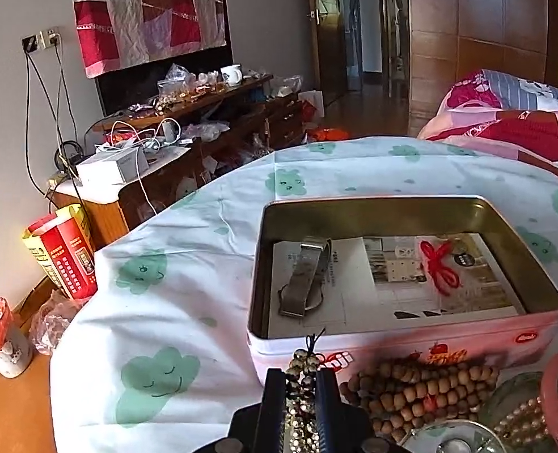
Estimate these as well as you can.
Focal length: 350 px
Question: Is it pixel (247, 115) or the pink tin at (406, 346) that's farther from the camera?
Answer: pixel (247, 115)

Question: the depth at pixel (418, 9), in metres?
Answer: 2.383 metres

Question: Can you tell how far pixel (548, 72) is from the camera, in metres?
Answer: 1.995 metres

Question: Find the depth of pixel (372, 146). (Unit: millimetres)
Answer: 485 millimetres

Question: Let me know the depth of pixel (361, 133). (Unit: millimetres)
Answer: 2560 millimetres

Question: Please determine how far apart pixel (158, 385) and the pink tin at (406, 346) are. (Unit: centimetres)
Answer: 14.4 centimetres

